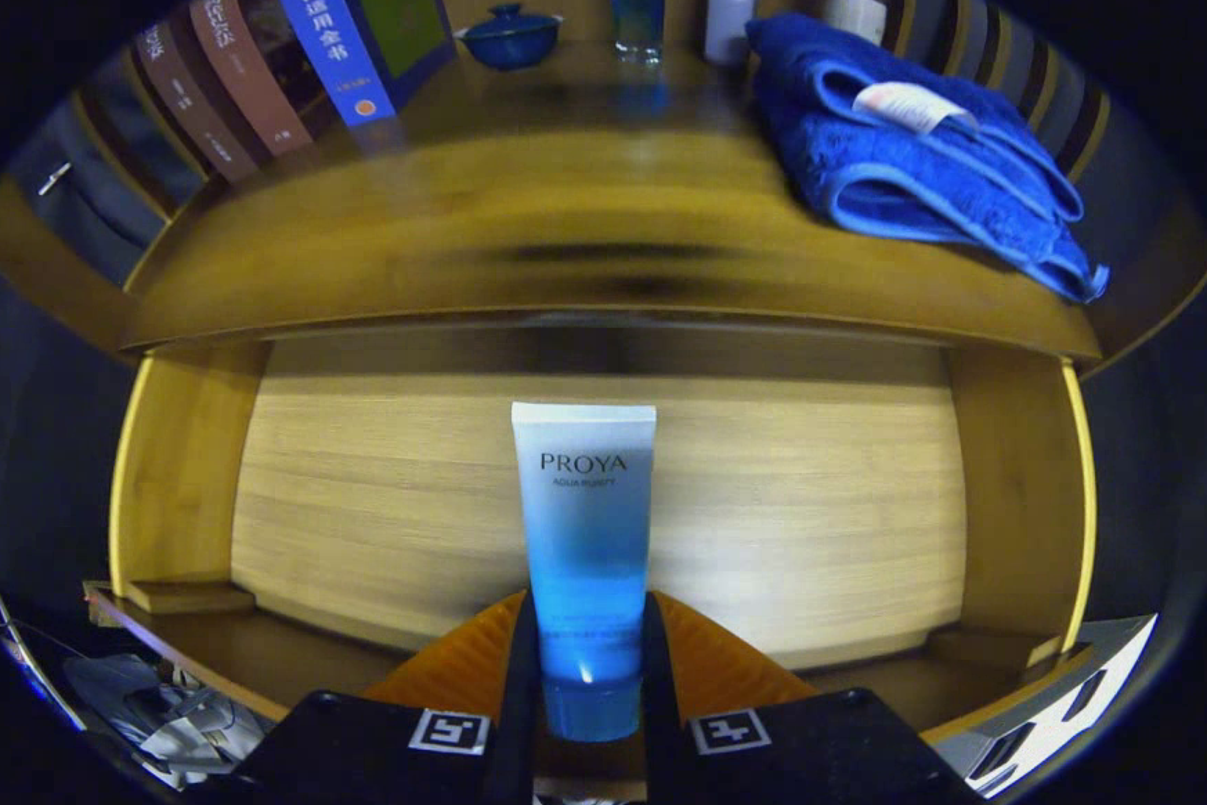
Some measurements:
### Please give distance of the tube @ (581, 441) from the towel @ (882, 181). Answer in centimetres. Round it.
Straight line: 14 cm.

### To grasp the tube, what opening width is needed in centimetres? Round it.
Around 3 cm, I'd say.

